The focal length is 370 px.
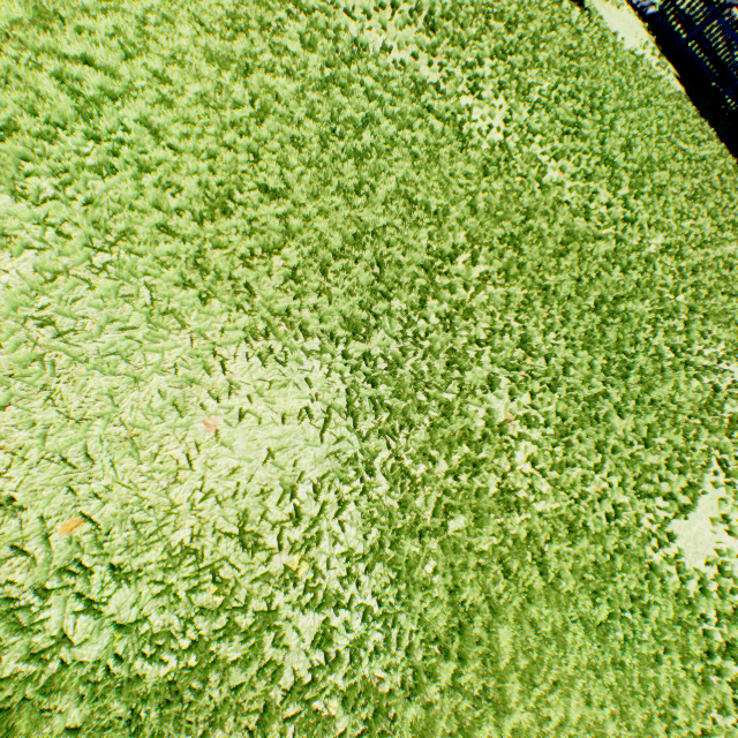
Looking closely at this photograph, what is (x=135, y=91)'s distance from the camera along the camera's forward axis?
2.54 m

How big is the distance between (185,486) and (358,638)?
1.28 meters

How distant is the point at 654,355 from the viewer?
15.2 ft

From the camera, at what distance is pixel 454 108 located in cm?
434

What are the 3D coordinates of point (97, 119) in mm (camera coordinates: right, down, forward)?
(-1713, -1575, 2328)

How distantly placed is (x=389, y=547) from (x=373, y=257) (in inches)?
84.4

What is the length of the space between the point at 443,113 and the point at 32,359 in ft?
14.7

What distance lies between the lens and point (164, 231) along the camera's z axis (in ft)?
7.48

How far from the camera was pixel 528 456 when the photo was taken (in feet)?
10.3

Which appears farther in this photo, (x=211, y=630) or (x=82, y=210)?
(x=82, y=210)

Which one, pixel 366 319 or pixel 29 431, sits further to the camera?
pixel 366 319

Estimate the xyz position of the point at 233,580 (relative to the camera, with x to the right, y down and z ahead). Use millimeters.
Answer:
(-704, 1099, 1917)

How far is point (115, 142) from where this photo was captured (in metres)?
2.38

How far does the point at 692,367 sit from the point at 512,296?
337cm

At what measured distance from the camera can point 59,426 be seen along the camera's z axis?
1.77 meters

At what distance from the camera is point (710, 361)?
17.6ft

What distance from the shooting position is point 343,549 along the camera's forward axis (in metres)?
2.21

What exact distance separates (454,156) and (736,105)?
1547cm

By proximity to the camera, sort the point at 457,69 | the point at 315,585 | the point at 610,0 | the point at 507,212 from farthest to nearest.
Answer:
1. the point at 610,0
2. the point at 457,69
3. the point at 507,212
4. the point at 315,585

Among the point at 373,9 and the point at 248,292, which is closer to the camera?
the point at 248,292

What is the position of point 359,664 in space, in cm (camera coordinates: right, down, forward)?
(-5, 158, 197)

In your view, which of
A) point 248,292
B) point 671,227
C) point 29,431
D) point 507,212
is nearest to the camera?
point 29,431

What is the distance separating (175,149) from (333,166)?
124 centimetres
